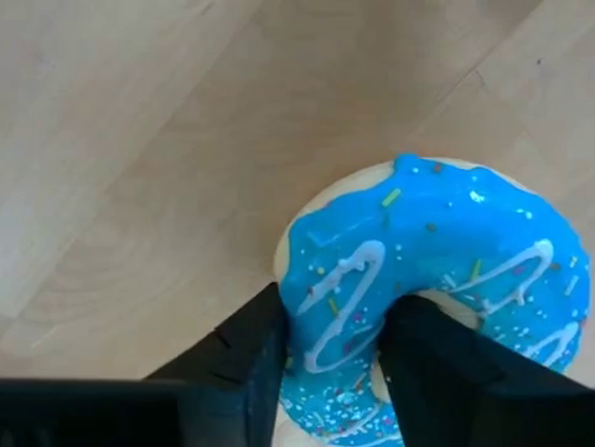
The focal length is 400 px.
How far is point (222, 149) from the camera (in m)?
0.104
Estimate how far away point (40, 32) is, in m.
0.088
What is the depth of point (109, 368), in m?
0.134
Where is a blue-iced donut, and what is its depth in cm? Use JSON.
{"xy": [439, 260], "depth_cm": 8.0}
